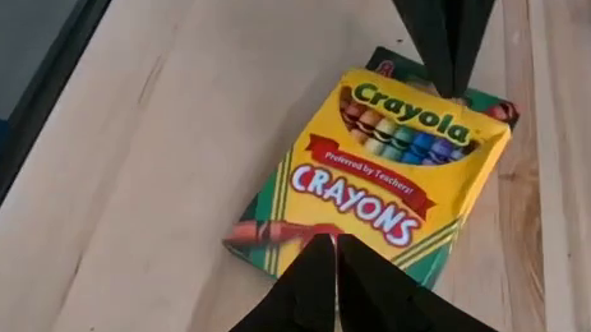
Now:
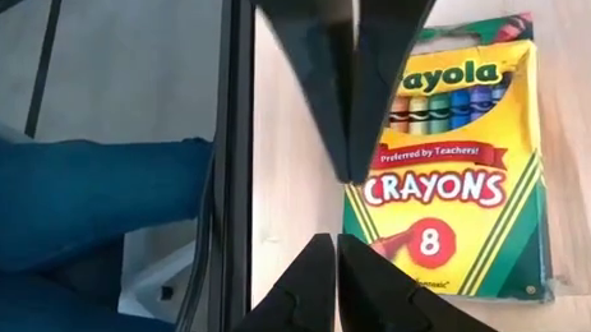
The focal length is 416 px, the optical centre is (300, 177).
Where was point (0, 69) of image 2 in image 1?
out of view
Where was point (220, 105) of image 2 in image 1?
[15, 118]
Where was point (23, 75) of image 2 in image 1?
out of view
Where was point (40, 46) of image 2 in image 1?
out of view
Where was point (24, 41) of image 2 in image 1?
out of view
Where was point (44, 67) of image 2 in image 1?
out of view
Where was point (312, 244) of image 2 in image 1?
on the gripper
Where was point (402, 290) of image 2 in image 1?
on the gripper
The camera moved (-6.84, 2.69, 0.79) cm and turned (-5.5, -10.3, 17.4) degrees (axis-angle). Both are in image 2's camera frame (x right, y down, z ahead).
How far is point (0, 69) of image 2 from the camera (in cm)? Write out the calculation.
In image 1: out of view, so can't triangulate
Estimated depth: about 190.2 cm
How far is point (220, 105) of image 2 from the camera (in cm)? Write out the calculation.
In image 1: (15, 118)
Lens distortion: small
Without the rotation = (15, 118) rotated by (5.5, 10.3, -17.4) degrees = (102, 155)
Shift in x = 102 - 220 = -118 px
Pixels from centre = 102 - 300 = -198 px
Depth = (focal length * move right - pixels from centre * move ahead) / shift = (416 * (-6.84) - (-198) * 0.79) / (-118) = (-2845.44 - (-156.42)) / (-118) = -2689.02 / (-118) = 22.8 cm
